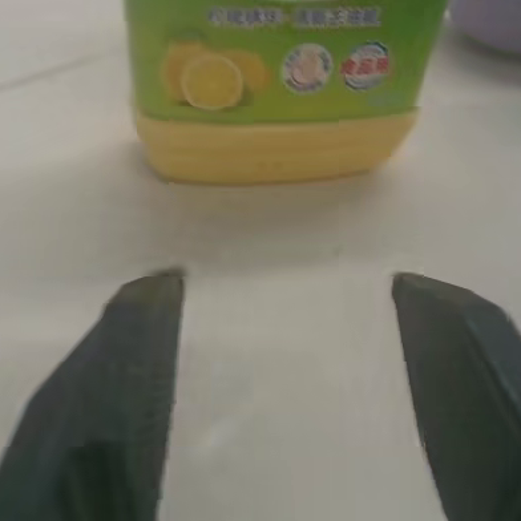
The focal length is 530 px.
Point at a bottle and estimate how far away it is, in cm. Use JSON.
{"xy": [274, 84], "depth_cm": 21.0}
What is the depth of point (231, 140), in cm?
22.4
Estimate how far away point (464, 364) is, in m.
0.070
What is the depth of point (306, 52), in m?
0.203
